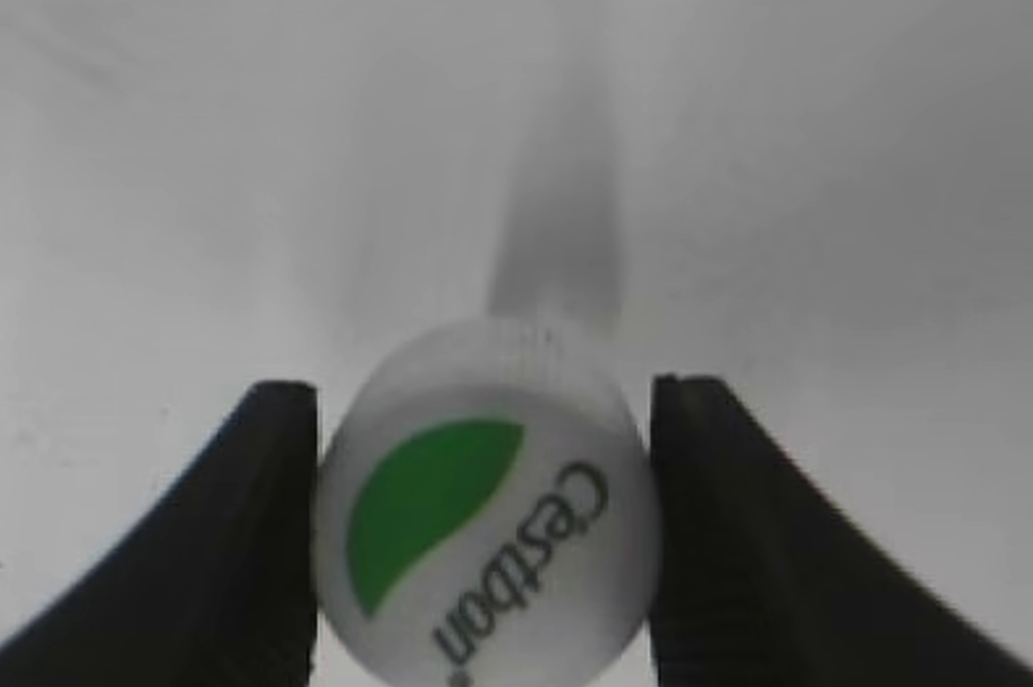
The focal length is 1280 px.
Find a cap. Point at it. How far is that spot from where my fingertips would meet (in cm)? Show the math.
Where the fingertips would meet: pixel (490, 479), depth ~ 12.1 cm
Cap: pixel (483, 546), depth ~ 10.8 cm
Forward = object depth - fingertip depth = 10.8 - 12.1 = -1.3 cm
Right of the fingertips ~ 0.0 cm
Down from the fingertips ~ 0.3 cm
Total distance = sqrt(forward**2 + right**2 + down**2) = sqrt((-1.3)**2 + 0.0**2 + 0.3**2) = 1.3 cm
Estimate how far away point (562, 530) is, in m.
0.108
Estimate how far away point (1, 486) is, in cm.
14.6
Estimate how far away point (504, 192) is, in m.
0.133
